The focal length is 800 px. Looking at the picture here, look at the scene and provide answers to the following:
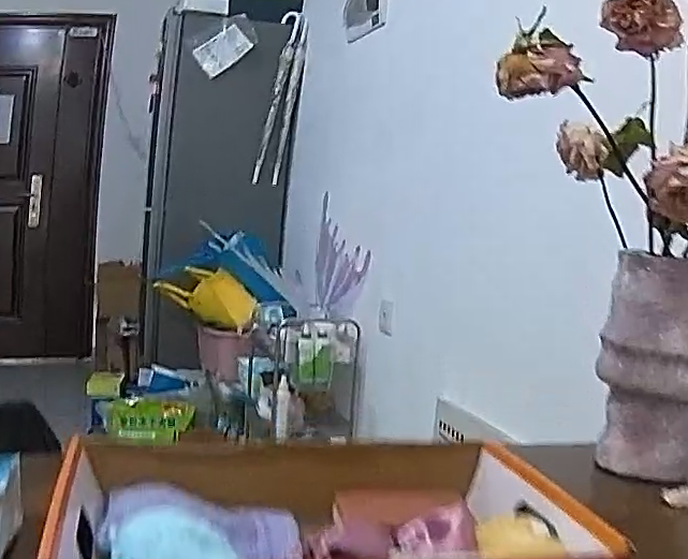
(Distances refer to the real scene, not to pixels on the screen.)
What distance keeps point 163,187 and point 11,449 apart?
2057 millimetres

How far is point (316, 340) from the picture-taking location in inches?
86.43

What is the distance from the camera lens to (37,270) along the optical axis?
15.260 feet

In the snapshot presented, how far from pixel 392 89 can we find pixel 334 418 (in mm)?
984

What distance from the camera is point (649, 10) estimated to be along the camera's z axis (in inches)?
25.10

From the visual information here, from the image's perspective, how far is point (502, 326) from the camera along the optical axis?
158.8 centimetres

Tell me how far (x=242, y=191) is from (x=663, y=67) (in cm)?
229.8

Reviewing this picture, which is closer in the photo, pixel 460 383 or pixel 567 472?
pixel 567 472

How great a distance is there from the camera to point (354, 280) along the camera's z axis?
2459 mm

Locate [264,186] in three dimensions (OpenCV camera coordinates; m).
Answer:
(-0.326, -0.389, 3.283)

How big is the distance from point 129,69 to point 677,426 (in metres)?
4.495

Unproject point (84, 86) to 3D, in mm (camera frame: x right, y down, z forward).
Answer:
(-1569, -1225, 4632)

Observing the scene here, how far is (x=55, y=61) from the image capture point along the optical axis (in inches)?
179.61

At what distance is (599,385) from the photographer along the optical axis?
126.1 cm

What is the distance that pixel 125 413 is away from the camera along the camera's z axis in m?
2.910

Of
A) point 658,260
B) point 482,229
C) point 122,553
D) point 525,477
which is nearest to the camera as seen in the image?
point 122,553

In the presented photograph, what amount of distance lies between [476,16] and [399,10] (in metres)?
0.518

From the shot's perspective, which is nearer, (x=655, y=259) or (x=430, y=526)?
(x=430, y=526)

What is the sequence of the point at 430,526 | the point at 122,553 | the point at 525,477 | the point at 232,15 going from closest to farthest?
the point at 122,553, the point at 430,526, the point at 525,477, the point at 232,15

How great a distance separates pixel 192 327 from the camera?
321.9cm

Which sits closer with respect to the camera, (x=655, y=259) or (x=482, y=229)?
(x=655, y=259)

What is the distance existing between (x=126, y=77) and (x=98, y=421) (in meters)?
2.367

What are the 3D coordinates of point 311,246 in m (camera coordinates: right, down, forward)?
(-0.117, -0.123, 2.927)
